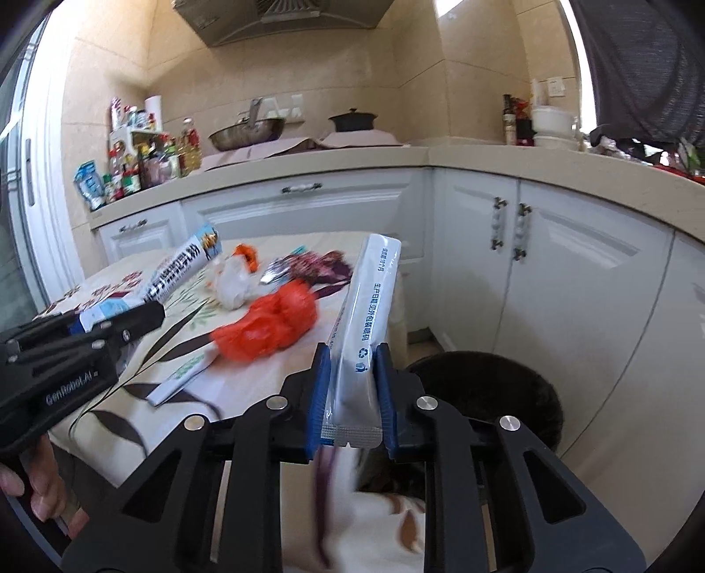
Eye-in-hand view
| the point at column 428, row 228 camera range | 88.7 centimetres |
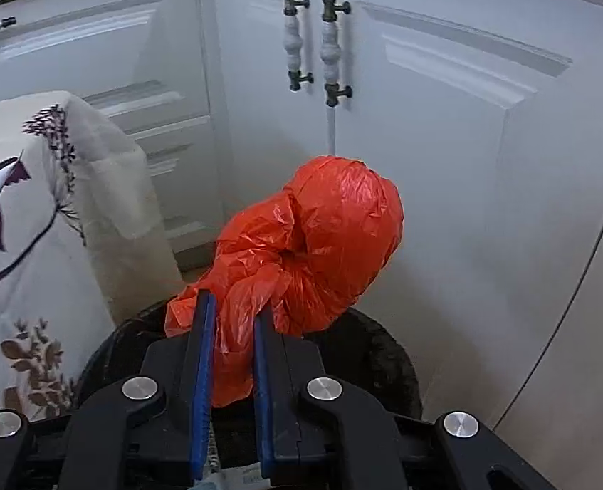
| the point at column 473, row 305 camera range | 38.4 centimetres |
